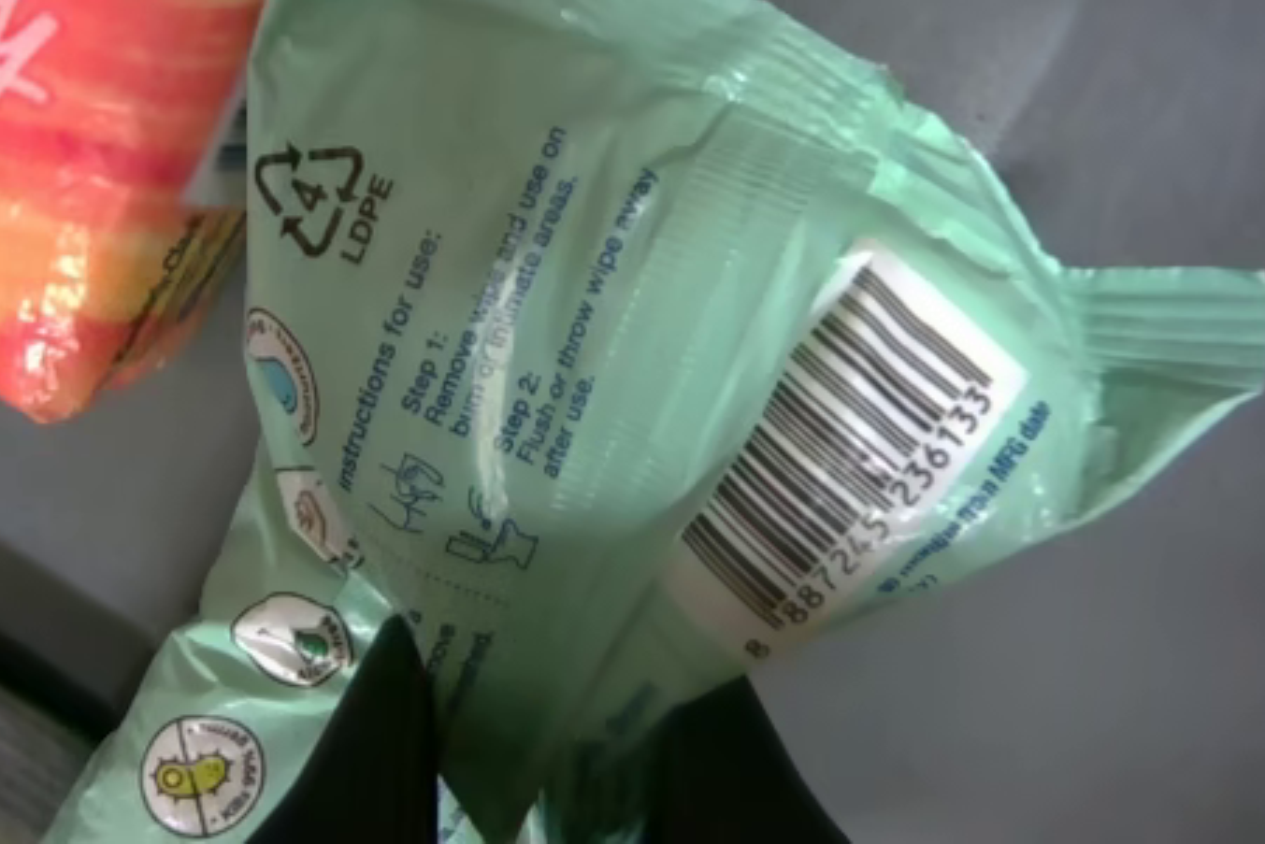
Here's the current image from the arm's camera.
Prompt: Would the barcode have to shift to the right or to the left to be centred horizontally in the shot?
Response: Left.

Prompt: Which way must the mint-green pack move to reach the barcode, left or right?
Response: Right.

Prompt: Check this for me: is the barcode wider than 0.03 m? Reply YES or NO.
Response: NO.

